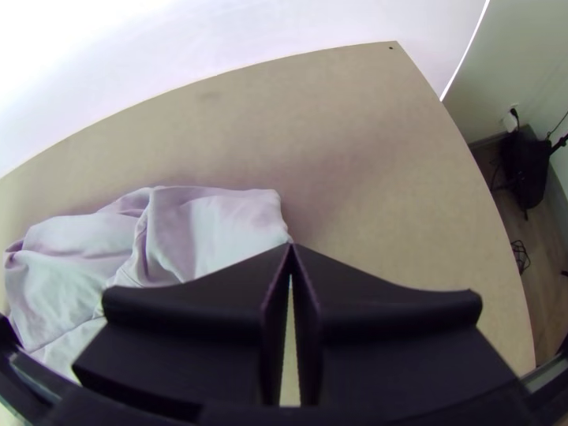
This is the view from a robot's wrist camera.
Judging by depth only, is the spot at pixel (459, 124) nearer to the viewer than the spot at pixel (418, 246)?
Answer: No.
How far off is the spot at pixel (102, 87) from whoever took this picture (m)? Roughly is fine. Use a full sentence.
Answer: The camera is separated from the spot at pixel (102, 87) by 0.33 m.
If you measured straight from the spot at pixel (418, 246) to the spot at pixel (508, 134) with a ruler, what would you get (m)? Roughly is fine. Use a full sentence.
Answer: The real-world distance between the spot at pixel (418, 246) and the spot at pixel (508, 134) is approximately 1.37 m.
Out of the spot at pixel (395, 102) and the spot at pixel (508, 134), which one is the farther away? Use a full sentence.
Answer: Ranking the spot at pixel (395, 102) and the spot at pixel (508, 134) by depth, the farther comes out as the spot at pixel (508, 134).
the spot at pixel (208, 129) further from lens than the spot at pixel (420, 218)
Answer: Yes.
